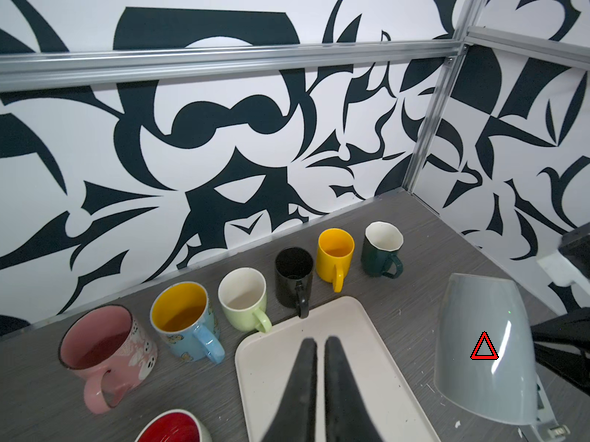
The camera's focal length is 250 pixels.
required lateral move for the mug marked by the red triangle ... right
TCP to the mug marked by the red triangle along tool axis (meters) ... 0.076
